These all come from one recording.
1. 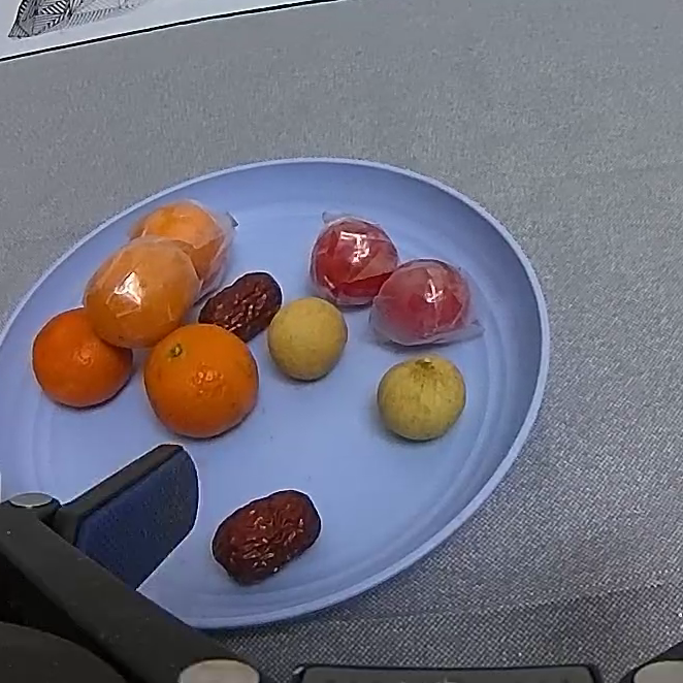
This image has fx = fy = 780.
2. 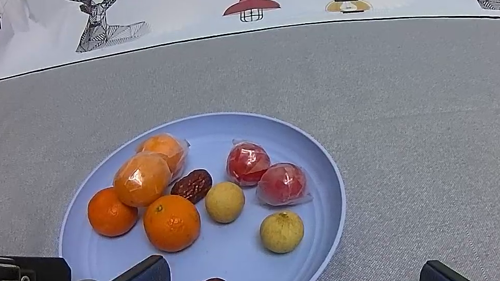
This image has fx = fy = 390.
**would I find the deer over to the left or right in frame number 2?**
left

